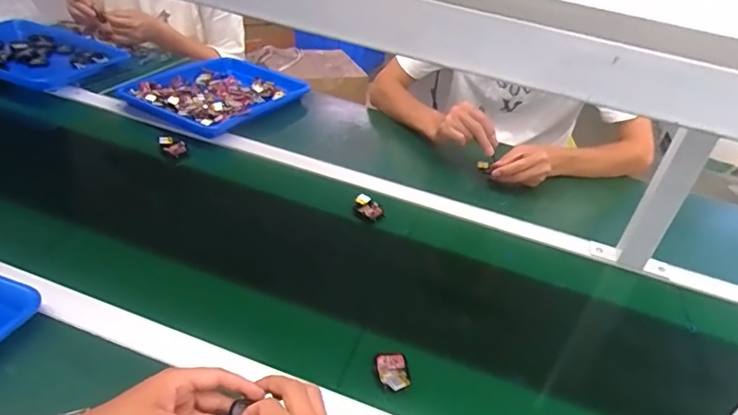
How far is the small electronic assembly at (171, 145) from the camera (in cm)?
92.9
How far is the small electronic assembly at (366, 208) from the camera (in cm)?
83.9
